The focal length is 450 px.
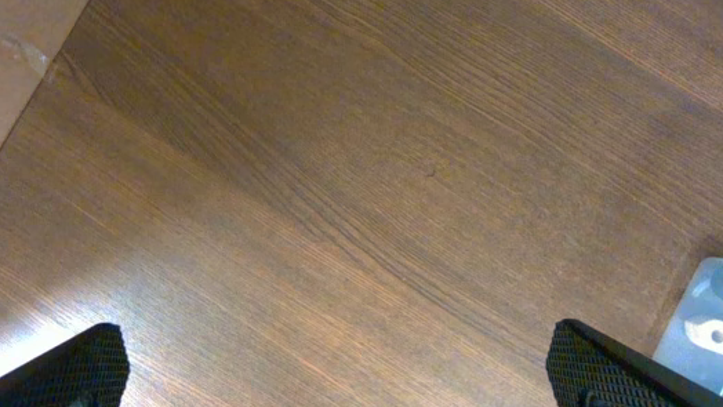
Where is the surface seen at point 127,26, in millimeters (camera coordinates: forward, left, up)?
(404, 221, 166)

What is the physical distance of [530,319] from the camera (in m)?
0.398

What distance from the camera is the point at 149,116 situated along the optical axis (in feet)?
1.328

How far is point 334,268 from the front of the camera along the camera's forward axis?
40.2 centimetres

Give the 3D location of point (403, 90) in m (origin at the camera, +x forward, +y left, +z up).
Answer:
(0.399, -0.037, 0.101)

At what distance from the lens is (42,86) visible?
0.407 metres

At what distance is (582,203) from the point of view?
39.6 centimetres

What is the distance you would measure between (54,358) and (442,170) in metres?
0.352

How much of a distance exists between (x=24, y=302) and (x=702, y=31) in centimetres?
66.1

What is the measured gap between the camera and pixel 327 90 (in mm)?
400

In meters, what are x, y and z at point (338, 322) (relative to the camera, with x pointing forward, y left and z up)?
(0.403, 0.021, -0.105)

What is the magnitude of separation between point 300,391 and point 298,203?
0.552 feet

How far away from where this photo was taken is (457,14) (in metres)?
0.397

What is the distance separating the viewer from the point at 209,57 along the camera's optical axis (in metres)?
0.403

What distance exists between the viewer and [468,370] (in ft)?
1.313

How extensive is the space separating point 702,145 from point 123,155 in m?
0.515

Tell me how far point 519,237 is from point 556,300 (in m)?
0.062

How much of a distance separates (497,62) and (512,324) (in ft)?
0.755
